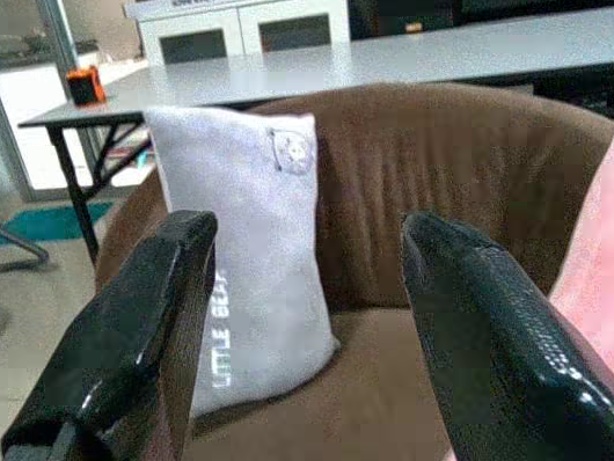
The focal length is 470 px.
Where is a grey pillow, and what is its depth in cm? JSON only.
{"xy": [245, 241], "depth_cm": 61.6}
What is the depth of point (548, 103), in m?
0.740
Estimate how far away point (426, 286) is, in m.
0.090
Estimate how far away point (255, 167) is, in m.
0.641
